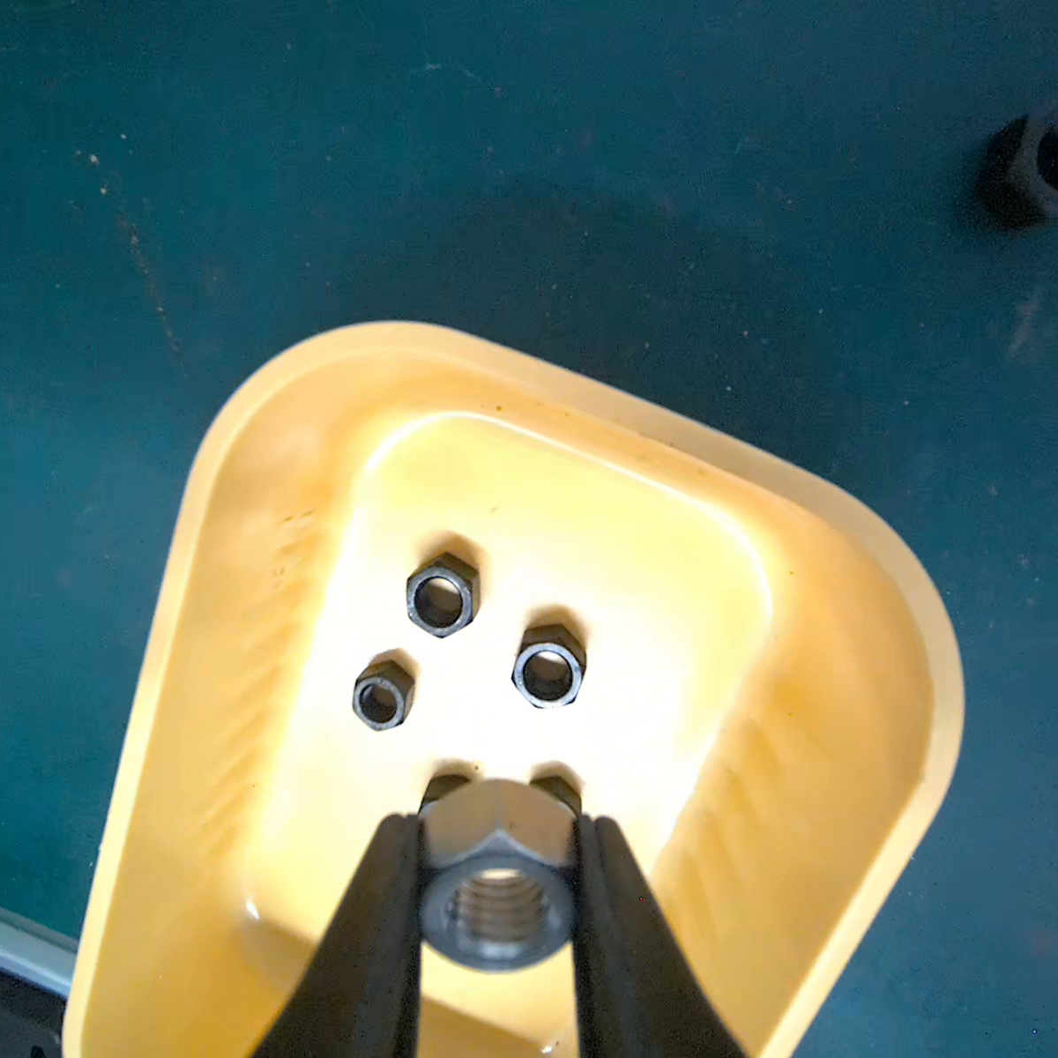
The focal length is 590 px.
### Tell me the width of the shiny silver nut at (498, 817) in the real world.
My estimate is 10 mm.

### What's the overall length of the shiny silver nut at (498, 817)?
It measures roughly 22 mm.

### What's the range from the camera to the yellow box at (757, 729)?
Close to 176 mm.

